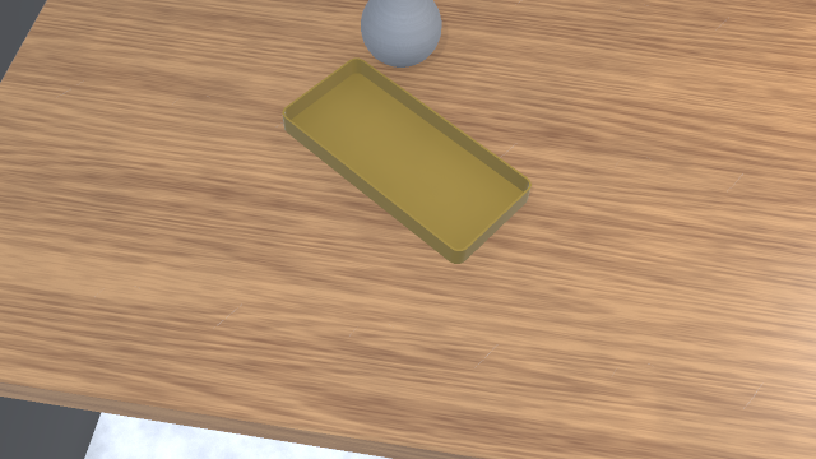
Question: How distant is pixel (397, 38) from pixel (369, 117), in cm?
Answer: 5.9

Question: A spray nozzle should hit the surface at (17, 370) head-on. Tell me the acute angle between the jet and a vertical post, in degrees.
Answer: 0

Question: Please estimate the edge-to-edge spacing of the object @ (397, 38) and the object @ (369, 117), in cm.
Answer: 0.7

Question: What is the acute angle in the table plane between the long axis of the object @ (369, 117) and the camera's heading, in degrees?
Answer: 51

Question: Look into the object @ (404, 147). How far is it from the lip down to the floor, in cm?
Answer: 1.4

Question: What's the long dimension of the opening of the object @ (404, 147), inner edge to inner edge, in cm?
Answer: 16.5

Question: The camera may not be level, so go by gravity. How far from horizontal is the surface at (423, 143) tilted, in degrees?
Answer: 0

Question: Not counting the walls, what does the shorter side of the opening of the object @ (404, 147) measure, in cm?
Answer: 7.5

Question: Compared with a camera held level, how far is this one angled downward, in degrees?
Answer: 57

